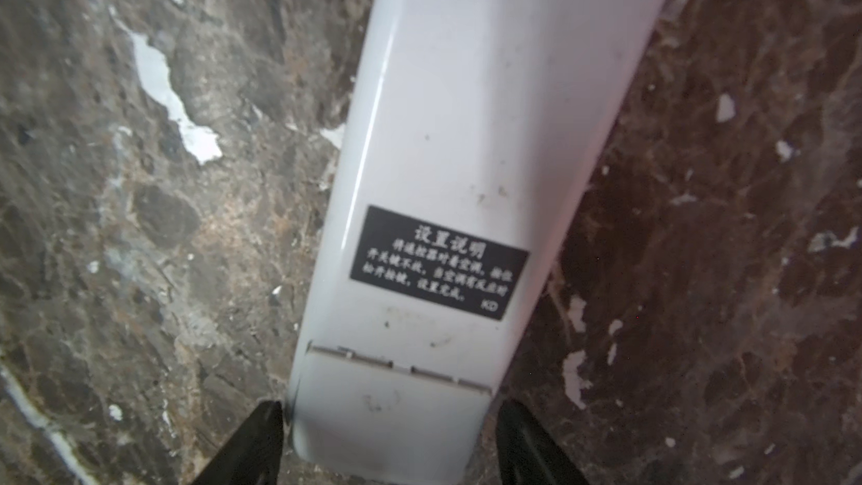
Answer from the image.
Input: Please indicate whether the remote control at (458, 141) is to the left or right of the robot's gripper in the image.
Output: right
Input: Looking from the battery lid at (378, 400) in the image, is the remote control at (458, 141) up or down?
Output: up
